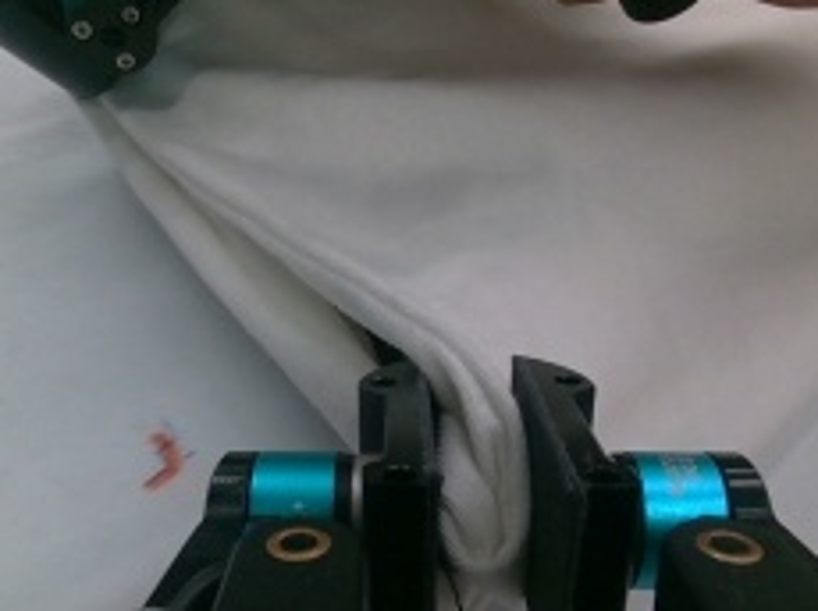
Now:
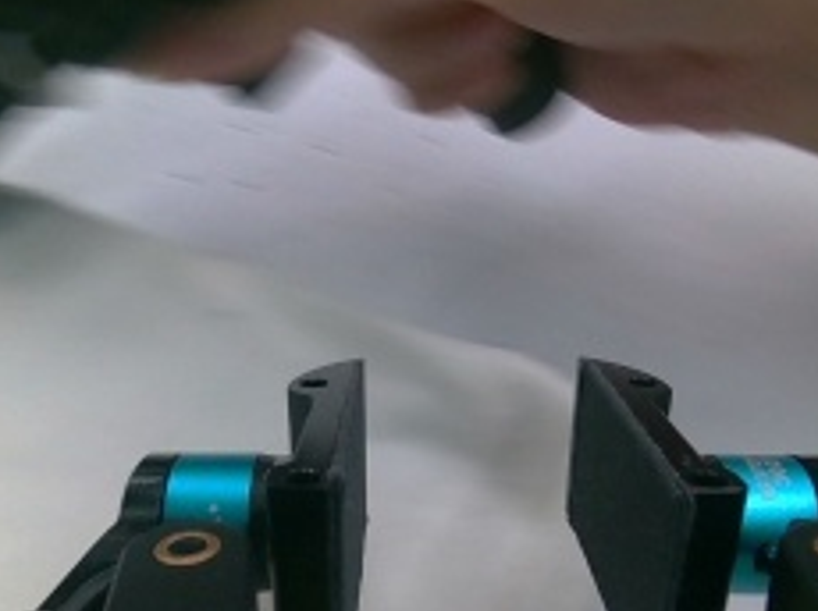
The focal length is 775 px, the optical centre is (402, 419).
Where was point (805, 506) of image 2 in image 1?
on the gripper
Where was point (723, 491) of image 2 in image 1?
on the gripper
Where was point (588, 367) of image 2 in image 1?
on the gripper
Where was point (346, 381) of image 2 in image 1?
on the gripper
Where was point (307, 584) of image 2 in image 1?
on the gripper
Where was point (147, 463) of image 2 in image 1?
on the gripper
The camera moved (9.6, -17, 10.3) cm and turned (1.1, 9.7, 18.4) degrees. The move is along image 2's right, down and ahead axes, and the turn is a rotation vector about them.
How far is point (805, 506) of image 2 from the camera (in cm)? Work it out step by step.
In image 1: it moves with the camera, so can't triangulate
Estimated depth ≈ 8.1 cm
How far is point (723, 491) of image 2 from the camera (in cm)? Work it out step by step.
In image 1: it moves with the camera, so can't triangulate
Estimated depth ≈ 7.5 cm
